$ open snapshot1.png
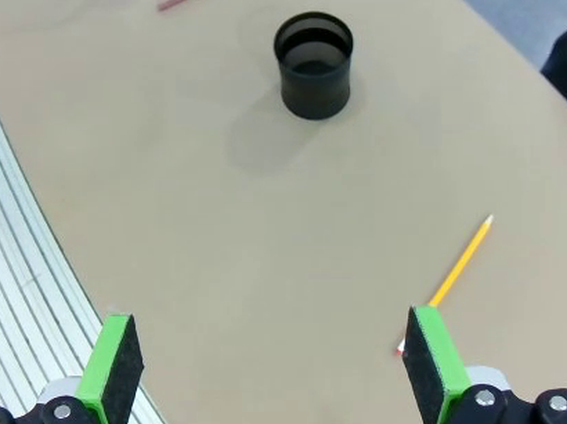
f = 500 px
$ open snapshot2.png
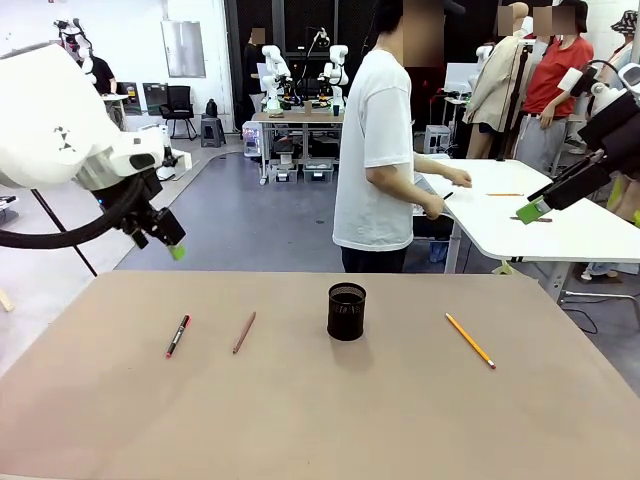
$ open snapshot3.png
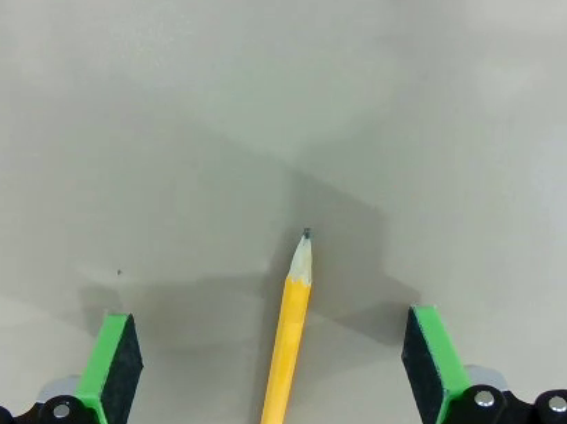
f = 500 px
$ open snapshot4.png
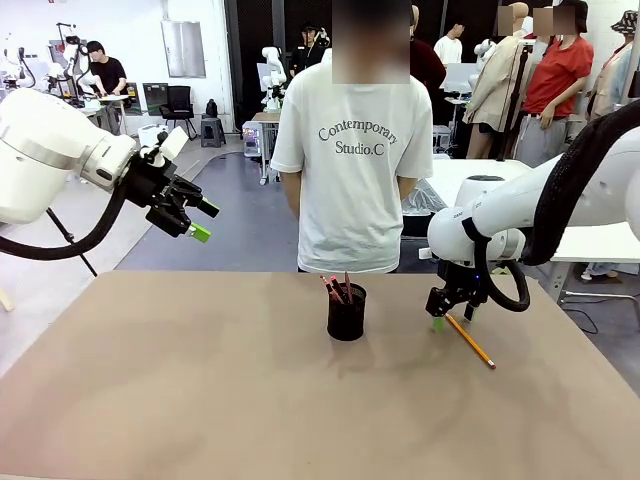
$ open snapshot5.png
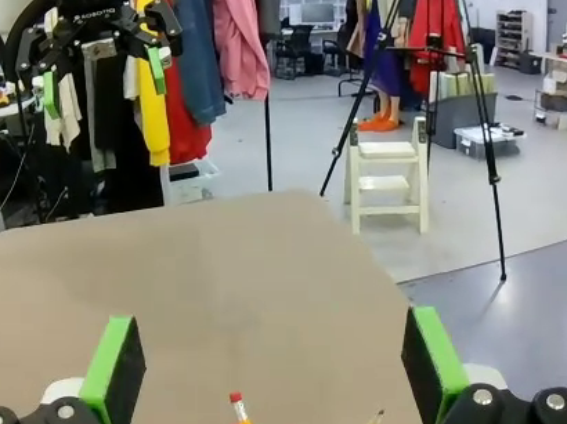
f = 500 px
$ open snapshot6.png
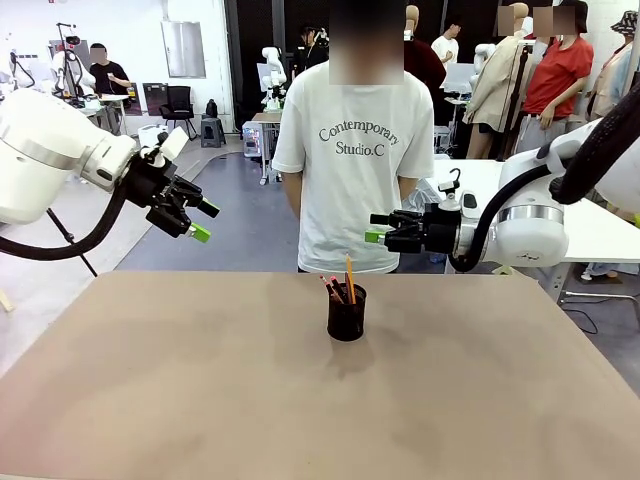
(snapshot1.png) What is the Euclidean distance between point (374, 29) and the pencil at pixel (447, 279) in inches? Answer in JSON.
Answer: {"value_in": 12.8}
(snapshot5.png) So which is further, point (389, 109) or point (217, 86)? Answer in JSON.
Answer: {"value": "point (389, 109)"}
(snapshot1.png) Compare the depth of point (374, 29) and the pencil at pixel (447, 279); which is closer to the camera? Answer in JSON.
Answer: {"value": "pencil at pixel (447, 279)"}
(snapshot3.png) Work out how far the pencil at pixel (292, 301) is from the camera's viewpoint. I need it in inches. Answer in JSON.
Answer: {"value_in": 5.8}
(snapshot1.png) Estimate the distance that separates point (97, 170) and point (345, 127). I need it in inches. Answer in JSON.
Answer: {"value_in": 11.9}
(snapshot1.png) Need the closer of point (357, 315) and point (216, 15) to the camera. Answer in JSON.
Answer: {"value": "point (357, 315)"}
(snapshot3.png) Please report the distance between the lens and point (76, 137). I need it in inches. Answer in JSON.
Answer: {"value_in": 5.2}
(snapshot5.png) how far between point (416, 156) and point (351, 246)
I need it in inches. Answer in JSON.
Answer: {"value_in": 81.8}
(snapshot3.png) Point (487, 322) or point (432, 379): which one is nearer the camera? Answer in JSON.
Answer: {"value": "point (432, 379)"}
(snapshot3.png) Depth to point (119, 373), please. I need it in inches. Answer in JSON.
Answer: {"value_in": 5.2}
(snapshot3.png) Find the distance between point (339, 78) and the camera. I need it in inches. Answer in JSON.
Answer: {"value_in": 4.9}
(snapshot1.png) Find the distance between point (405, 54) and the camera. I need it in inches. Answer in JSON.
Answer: {"value_in": 23.4}
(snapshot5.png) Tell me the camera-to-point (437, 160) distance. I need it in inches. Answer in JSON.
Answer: {"value_in": 151.3}
